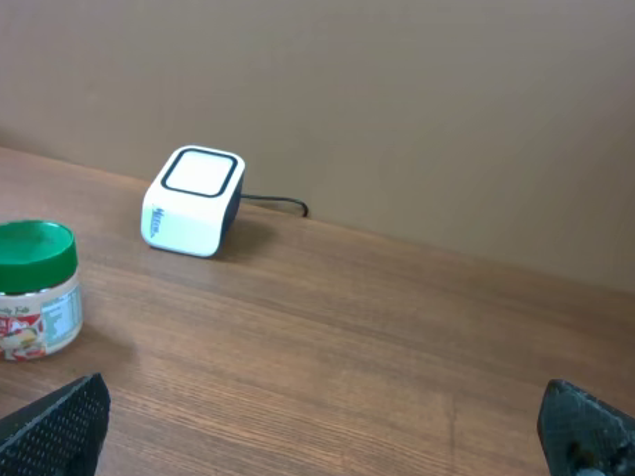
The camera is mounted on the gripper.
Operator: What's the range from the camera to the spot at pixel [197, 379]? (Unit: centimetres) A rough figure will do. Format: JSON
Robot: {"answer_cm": 34}
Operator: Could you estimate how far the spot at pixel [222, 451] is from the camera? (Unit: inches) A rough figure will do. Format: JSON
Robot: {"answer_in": 11}
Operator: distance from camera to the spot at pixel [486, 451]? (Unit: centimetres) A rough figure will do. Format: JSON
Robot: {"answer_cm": 32}
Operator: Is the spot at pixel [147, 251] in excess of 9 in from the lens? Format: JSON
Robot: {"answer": true}
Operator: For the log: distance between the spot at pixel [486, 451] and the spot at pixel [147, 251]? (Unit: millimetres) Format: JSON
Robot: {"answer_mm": 378}
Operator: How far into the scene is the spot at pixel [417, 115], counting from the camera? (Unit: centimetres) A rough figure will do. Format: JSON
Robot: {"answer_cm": 56}
